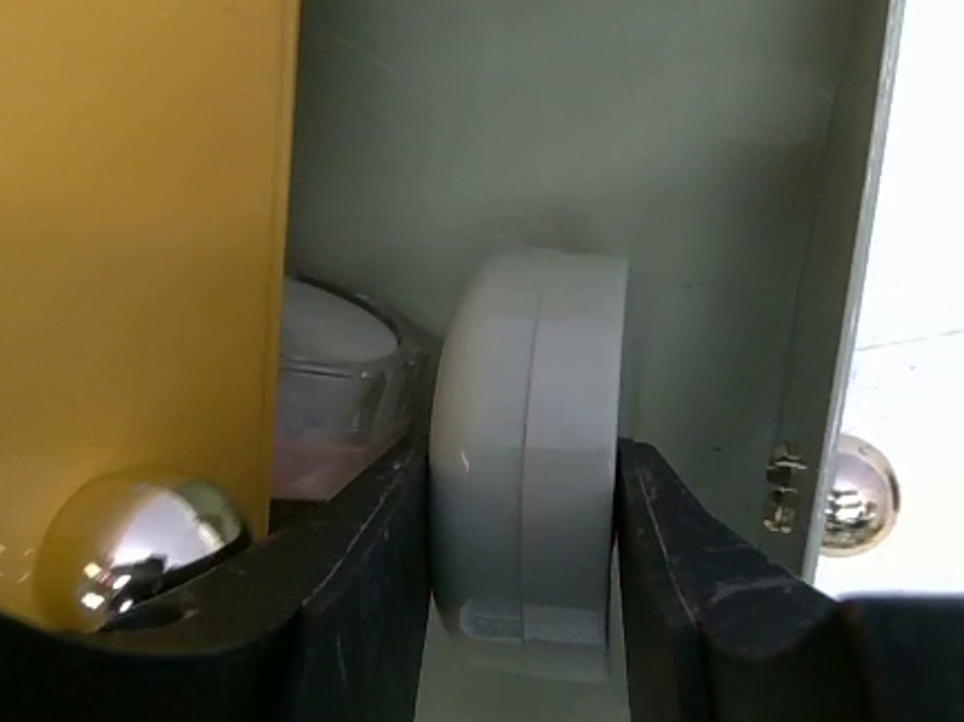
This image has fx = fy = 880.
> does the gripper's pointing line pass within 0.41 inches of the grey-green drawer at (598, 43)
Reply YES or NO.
NO
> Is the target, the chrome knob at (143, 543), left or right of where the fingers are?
Left.
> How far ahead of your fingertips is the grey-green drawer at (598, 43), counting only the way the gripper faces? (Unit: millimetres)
106 millimetres in the pointing direction.
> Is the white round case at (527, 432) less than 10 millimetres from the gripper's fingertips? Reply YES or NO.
NO
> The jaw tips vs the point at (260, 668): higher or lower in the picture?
The jaw tips are higher in the picture.
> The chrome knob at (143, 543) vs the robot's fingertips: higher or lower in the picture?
The chrome knob at (143, 543) is lower in the picture.
